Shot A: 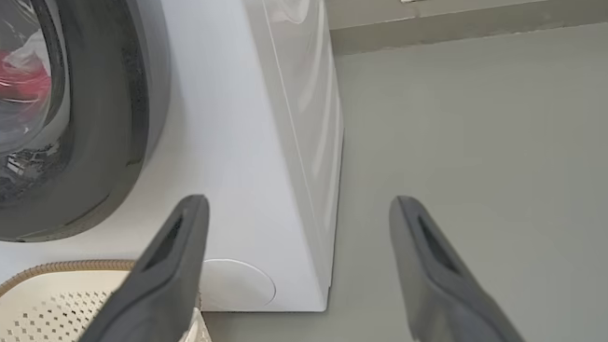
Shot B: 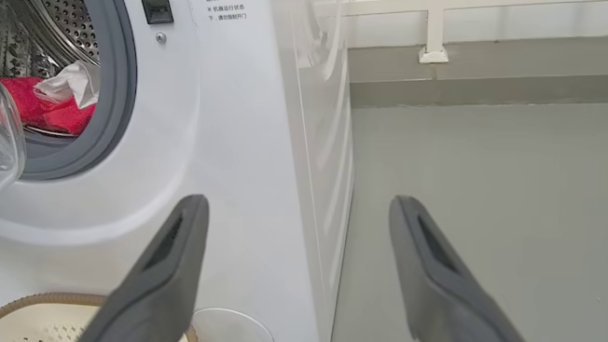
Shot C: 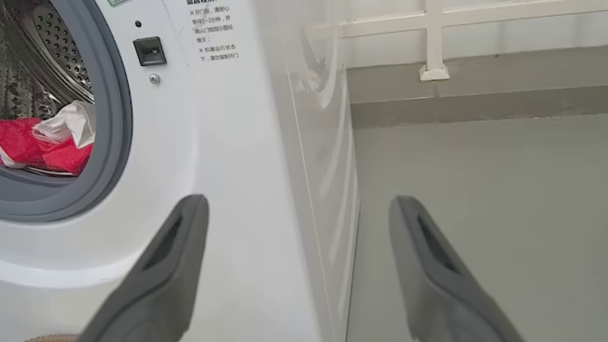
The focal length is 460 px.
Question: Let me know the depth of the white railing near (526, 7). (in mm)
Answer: 1149 millimeters.

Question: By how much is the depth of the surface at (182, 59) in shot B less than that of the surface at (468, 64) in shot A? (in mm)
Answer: 688 millimeters.

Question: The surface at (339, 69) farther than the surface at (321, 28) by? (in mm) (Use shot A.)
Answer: 444 millimeters.

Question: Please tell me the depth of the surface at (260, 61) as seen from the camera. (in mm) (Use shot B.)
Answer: 348 millimeters.

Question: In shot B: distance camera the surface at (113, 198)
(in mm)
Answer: 480 millimeters.

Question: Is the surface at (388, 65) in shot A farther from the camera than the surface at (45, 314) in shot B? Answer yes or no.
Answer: Yes.

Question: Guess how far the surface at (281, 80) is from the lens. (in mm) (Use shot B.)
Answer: 357 millimeters.

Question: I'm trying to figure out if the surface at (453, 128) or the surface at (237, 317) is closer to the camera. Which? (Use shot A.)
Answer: The surface at (237, 317).

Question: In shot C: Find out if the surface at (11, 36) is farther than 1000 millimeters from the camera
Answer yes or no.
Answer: No.

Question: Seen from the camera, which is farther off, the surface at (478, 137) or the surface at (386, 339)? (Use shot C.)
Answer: The surface at (478, 137).

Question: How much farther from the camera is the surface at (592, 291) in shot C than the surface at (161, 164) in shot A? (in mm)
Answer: 221 millimeters.

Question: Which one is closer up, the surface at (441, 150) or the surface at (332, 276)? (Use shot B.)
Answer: The surface at (332, 276).

